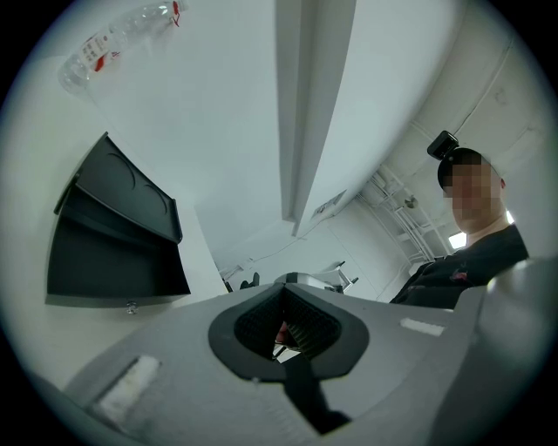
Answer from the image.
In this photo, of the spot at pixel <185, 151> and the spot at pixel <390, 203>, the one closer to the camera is the spot at pixel <185, 151>.
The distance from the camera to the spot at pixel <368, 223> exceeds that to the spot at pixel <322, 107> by 1.75m.
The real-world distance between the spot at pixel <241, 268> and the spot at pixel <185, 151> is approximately 1.70m.
